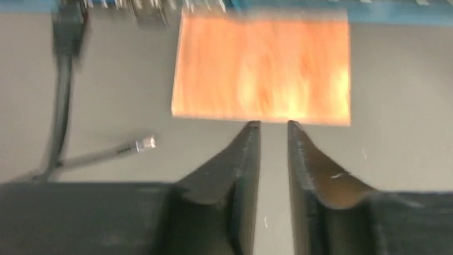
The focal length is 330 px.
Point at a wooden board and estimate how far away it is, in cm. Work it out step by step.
Position in the image: (262, 65)
Edge pixels: (176, 63), (351, 68)
Size in pixels = √((351 − 176)² + (68 − 63)²) = 175 px
Actual size ≈ 22.6 cm
Distance = focal length × actual size / size in pixels = 330 × 22.6 / 175 = 42.6 cm
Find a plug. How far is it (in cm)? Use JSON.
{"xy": [69, 21], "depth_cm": 14.6}
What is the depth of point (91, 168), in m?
0.394
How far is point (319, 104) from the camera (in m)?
0.411
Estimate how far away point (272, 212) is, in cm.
39.1
